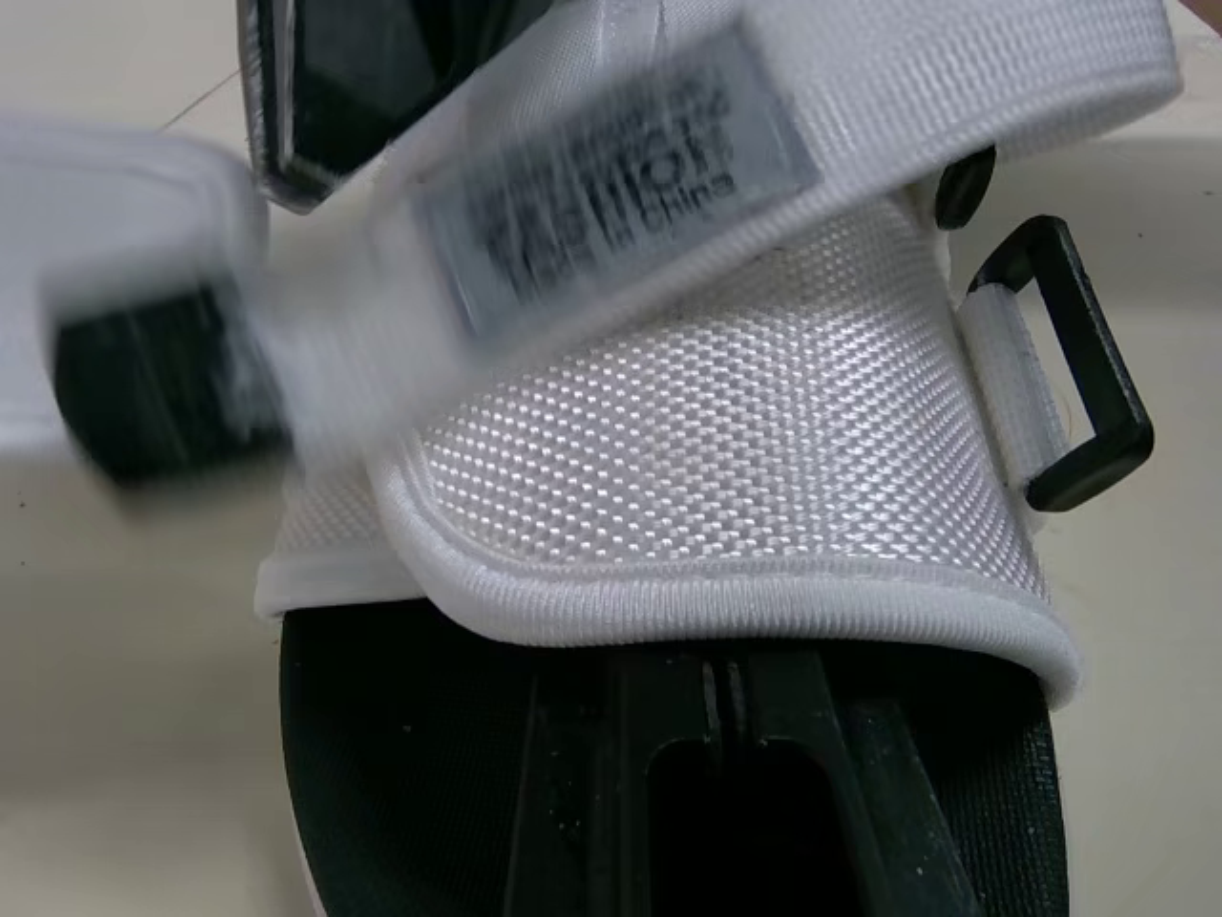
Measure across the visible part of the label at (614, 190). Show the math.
True size ≈ 3.7 cm
Edge pixels: (449, 275), (782, 104)
Size in pixels = √((782 - 449)² + (275 - 104)²) = 374 px
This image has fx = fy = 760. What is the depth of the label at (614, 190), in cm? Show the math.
Distance = focal length · true size / size in pixels = 760 · 3.7 / 374 = 7.5 cm
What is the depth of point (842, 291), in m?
0.08
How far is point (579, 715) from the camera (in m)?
0.06
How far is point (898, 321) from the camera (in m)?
0.08
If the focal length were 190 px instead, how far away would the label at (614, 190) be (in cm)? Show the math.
Distance = focal length · true size / size in pixels = 190 · 3.7 / 374 = 1.9 cm
